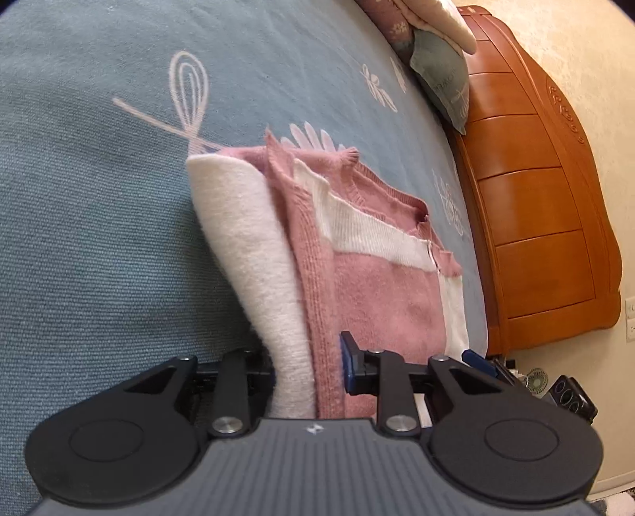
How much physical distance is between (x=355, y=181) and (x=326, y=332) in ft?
0.586

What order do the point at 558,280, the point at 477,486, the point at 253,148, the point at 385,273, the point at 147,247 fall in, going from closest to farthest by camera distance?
the point at 477,486 → the point at 147,247 → the point at 253,148 → the point at 385,273 → the point at 558,280

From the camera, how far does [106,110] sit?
0.288ft

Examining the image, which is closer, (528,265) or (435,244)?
(435,244)

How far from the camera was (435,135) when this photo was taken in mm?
777

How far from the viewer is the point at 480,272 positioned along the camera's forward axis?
903 millimetres

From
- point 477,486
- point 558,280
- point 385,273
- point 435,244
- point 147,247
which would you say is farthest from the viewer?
point 558,280

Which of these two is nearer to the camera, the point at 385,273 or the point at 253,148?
the point at 253,148

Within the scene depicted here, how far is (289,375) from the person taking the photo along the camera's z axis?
98 mm

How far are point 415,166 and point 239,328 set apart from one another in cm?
44.3

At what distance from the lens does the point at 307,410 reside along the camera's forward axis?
0.099 metres

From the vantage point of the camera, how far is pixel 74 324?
0.073 m

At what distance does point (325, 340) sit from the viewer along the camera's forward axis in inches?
4.18

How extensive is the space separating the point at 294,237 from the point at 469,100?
1.267 meters

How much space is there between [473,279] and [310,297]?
0.767 m

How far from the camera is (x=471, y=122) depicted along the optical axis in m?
0.957

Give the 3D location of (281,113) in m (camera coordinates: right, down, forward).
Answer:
(-0.024, -0.112, 0.194)

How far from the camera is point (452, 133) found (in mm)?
986

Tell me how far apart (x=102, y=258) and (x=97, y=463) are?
7.1 centimetres

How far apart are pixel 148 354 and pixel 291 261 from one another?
2.59 inches

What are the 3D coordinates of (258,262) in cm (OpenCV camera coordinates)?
(-2.0, -0.2, 10.3)

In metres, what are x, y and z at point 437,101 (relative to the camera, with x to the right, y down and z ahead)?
(0.427, -0.575, 0.841)

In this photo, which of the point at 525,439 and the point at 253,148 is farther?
the point at 253,148
